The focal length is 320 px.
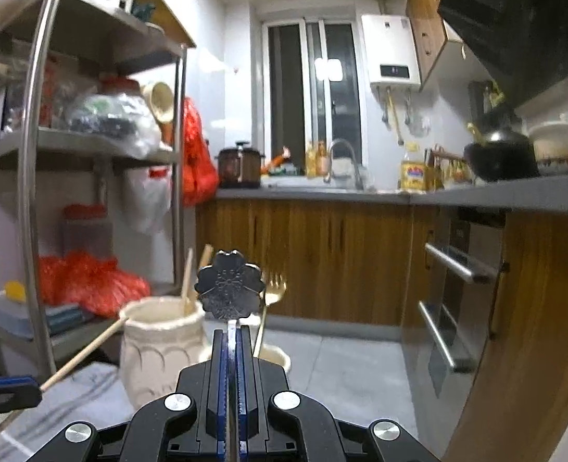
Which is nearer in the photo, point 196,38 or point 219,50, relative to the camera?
point 196,38

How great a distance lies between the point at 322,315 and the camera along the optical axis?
171.6 cm

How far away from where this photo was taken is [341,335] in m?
1.70

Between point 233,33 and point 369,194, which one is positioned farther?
point 233,33

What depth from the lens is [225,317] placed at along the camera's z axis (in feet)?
0.41

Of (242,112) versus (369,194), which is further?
(242,112)

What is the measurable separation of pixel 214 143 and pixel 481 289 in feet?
6.12

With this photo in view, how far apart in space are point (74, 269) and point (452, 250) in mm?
1041

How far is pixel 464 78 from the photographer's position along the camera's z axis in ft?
5.13

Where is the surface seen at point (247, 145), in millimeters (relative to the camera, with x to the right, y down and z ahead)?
(-217, -540, 1959)

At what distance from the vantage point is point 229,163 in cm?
186.4

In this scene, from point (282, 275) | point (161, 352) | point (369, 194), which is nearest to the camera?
point (161, 352)

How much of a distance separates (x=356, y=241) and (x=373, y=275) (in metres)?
0.20

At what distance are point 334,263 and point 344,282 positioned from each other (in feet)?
0.37

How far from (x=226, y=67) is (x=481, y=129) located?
178.7 cm

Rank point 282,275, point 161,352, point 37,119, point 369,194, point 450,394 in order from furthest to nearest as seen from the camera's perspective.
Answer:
point 282,275 > point 369,194 > point 450,394 > point 37,119 > point 161,352

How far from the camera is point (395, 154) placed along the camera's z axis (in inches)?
81.95

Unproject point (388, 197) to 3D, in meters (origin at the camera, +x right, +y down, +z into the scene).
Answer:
(0.532, -0.176, 1.572)

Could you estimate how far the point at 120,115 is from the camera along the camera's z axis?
639 millimetres

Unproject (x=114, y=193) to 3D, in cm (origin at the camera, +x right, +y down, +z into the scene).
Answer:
(-65.4, -15.9, 112.3)

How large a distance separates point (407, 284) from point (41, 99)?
5.602 feet

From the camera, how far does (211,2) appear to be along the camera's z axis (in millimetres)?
1885

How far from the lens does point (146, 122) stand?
73.8 cm
